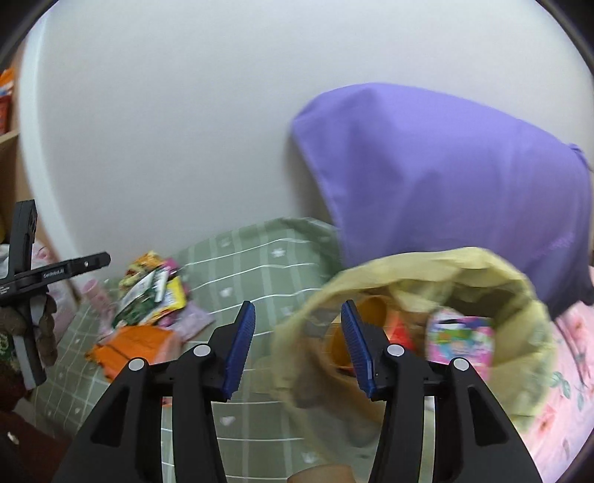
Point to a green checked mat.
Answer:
[260, 268]

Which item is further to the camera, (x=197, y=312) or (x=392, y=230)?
(x=197, y=312)

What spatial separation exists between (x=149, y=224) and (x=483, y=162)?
1.898ft

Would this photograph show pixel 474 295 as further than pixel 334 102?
No

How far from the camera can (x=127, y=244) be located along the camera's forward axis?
1.311 ft

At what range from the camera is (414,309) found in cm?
18.6

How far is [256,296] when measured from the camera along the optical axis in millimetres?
324

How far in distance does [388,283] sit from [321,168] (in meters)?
0.192

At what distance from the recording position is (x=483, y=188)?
0.231 m

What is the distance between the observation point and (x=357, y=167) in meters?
0.284

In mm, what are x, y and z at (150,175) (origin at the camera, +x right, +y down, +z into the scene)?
(-262, -132, 333)

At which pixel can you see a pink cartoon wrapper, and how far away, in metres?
(460, 342), 0.148 metres

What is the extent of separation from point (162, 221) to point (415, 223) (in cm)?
42.2

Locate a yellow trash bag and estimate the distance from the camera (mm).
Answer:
[494,275], 144 mm

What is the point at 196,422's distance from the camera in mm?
42

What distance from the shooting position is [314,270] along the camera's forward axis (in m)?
0.356

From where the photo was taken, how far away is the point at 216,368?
6.8 centimetres

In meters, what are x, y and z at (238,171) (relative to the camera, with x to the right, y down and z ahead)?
(-0.095, -0.128, 0.352)

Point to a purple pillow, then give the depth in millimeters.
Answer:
(446, 178), 236 millimeters

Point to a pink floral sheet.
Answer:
(572, 372)

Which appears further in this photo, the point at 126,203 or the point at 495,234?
the point at 126,203

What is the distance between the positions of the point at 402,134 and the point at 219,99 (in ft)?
0.883
